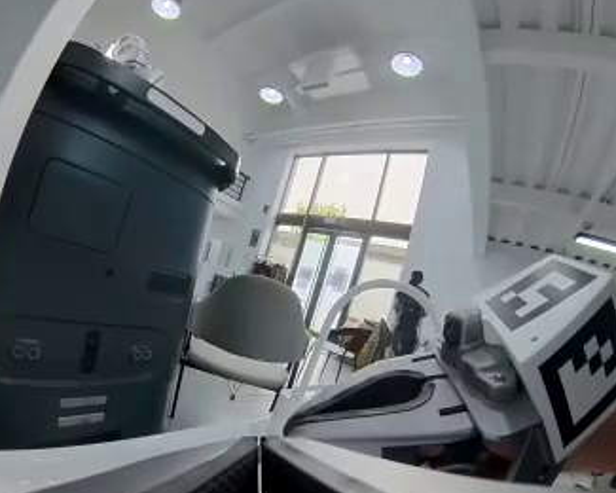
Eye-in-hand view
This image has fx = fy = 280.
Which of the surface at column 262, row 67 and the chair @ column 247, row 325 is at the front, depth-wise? Going with the chair @ column 247, row 325.
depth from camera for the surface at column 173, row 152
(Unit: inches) Its depth is about 20.5 inches.
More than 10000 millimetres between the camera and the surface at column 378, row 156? No.
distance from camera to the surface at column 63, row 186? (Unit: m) Depth: 0.347 metres.
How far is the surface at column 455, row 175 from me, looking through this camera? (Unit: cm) Roughly 468.9 centimetres from the viewpoint.
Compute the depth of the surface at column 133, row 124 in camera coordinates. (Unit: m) About 0.436 metres from the camera.
